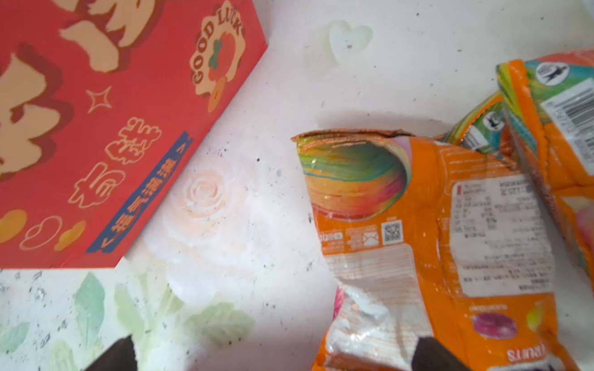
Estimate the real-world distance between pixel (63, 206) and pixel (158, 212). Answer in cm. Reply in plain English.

Pixel (158, 212) lies at a distance from pixel (63, 206) of about 8.5 centimetres.

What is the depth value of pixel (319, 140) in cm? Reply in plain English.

Pixel (319, 140) is at a depth of 18.3 centimetres.

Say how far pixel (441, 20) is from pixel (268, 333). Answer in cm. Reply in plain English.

The segment joining pixel (441, 20) and pixel (268, 333) has a length of 23.8 centimetres.

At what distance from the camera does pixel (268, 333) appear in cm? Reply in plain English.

Judging by eye, pixel (268, 333) is 20.4 centimetres from the camera.

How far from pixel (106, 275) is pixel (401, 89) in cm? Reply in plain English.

Going straight from pixel (401, 89) to pixel (106, 275) covers 26.5 centimetres.

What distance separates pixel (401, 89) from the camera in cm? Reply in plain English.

Seen from the camera, pixel (401, 89) lies at a depth of 21.8 centimetres.

